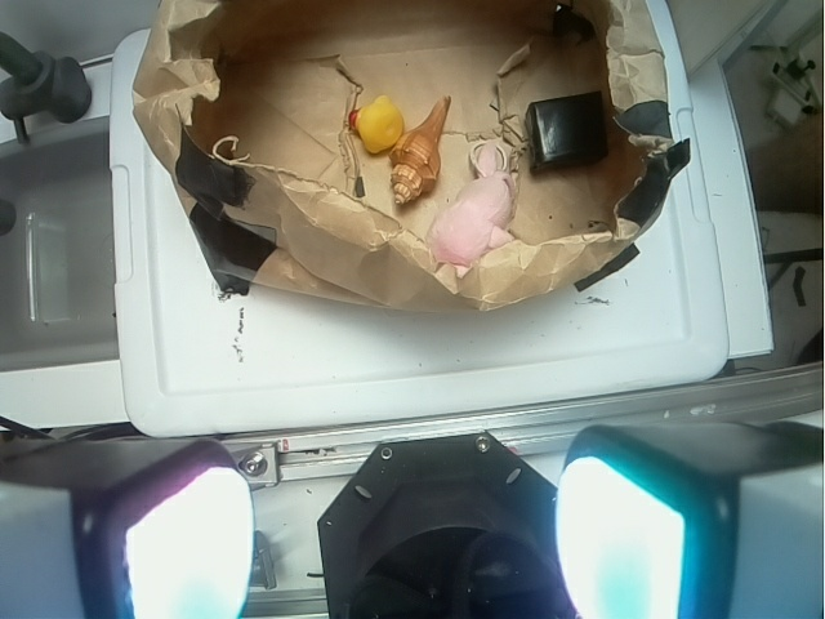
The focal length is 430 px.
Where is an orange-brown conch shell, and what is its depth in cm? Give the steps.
Location: (420, 152)
Edges: (395, 146), (438, 153)
Apparent span = sqrt((438 - 395)**2 + (153 - 146)**2) = 44 px
Actual span ~ 2.9 cm
Depth = focal length * actual span / apparent span = 430 * 2.9 / 44 = 28.3 cm
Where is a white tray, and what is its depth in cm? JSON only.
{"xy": [387, 348], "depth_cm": 29.5}
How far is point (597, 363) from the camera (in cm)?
28.9
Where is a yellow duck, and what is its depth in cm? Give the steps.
Location: (379, 124)
Edges: (359, 138), (401, 112)
Apparent span = sqrt((401 - 359)**2 + (138 - 112)**2) = 49 px
Actual span ~ 3.3 cm
Depth = focal length * actual span / apparent span = 430 * 3.3 / 49 = 29.0 cm
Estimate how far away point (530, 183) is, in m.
0.288
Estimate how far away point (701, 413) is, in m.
0.287
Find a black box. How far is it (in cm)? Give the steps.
Location: (569, 129)
Edges: (528, 138), (605, 126)
Apparent span = sqrt((605 - 528)**2 + (138 - 126)**2) = 78 px
Actual span ~ 5.0 cm
Depth = focal length * actual span / apparent span = 430 * 5.0 / 78 = 27.6 cm
